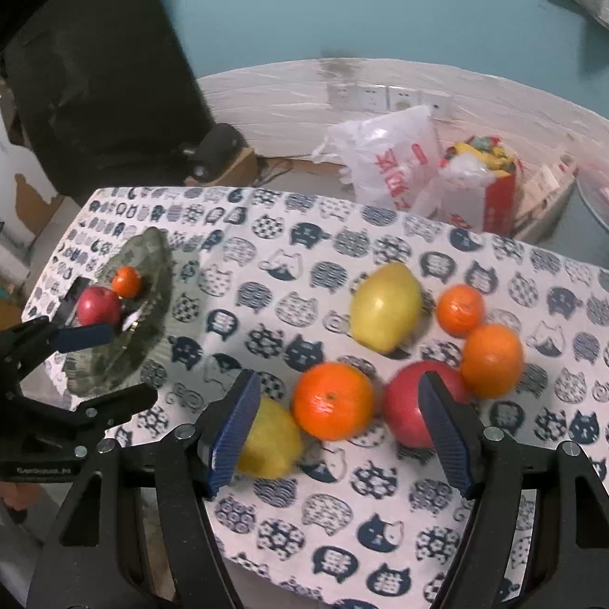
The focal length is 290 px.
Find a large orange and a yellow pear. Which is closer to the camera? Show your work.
Large orange: pixel (333, 396), depth ≈ 20.9 cm
Yellow pear: pixel (385, 305), depth ≈ 23.4 cm
Comparison: 20.9 < 23.4
Closer: large orange
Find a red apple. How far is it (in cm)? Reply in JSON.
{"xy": [401, 411], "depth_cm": 20.0}
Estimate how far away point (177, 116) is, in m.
0.720
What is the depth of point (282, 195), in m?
0.352
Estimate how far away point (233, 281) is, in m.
0.315
